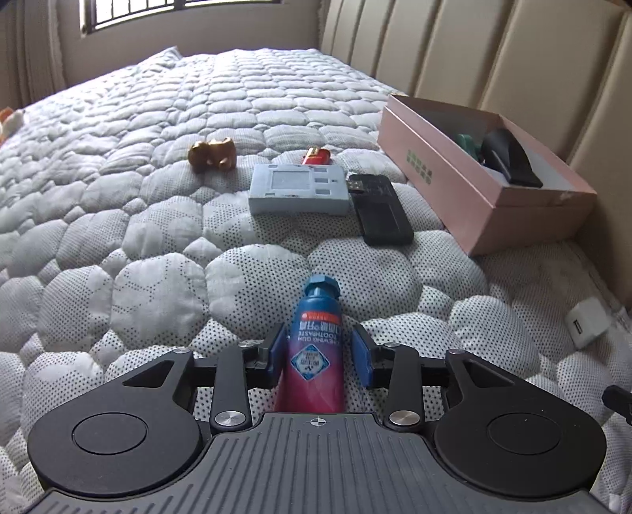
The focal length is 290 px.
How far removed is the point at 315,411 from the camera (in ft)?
0.360

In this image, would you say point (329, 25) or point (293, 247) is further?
point (329, 25)

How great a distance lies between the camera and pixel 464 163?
0.205m

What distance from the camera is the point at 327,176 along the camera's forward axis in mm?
237

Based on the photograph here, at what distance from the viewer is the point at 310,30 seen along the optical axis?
5.096ft

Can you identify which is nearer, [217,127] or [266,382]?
[266,382]

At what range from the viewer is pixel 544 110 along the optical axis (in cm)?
26.5

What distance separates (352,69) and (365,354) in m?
0.889

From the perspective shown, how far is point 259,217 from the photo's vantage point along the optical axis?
222 mm

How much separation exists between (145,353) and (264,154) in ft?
0.783

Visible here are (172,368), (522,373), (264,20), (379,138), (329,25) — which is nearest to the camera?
(172,368)

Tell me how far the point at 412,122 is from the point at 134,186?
0.286m

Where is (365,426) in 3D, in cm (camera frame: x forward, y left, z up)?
(5.9, -1.1, -3.8)

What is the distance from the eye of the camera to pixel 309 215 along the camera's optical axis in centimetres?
22.9

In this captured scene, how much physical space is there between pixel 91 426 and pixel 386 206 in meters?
0.237

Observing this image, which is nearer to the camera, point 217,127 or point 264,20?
point 217,127

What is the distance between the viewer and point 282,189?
8.72 inches

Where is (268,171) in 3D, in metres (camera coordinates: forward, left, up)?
(0.236, 0.041, 0.074)

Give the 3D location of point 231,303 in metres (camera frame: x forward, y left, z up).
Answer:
(0.169, 0.051, -0.025)

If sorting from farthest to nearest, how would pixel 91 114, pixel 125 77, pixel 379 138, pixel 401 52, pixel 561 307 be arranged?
pixel 125 77 → pixel 401 52 → pixel 91 114 → pixel 379 138 → pixel 561 307

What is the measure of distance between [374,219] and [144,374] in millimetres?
193

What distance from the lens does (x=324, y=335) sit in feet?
0.436
